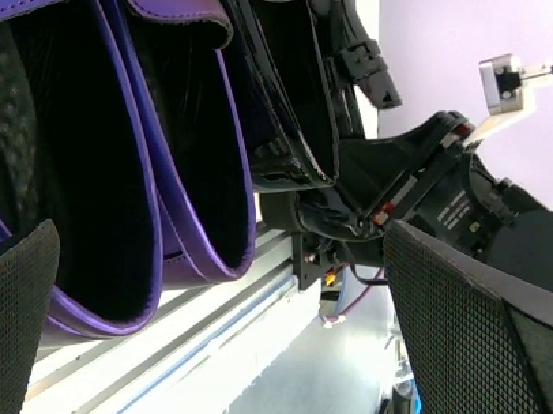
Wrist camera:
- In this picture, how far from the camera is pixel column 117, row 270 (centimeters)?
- About 20.2 cm
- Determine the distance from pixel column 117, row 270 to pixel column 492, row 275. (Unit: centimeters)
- About 13.9 cm
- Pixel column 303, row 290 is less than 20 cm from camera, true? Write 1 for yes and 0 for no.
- 0
